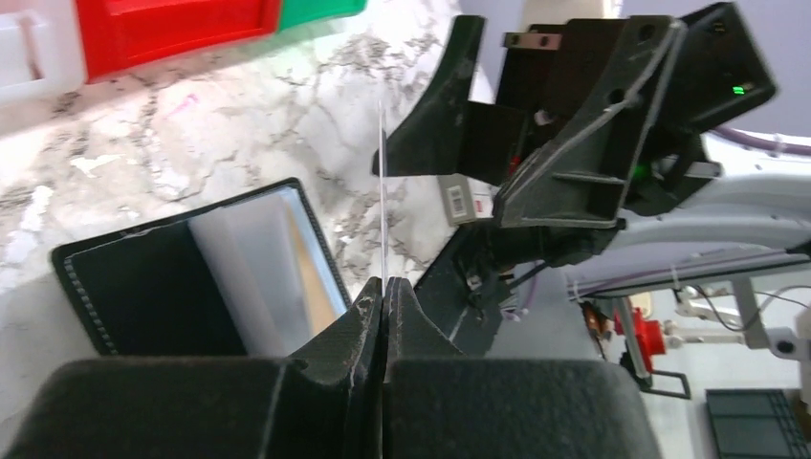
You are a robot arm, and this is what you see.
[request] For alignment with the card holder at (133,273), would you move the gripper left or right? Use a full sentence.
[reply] Aligning the TCP with the card holder at (133,273) requires a shift to the left.
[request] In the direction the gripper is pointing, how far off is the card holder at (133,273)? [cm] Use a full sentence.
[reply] Projected onto the approach axis, the distance from the fingertips to the card holder at (133,273) comes to 2.1cm.
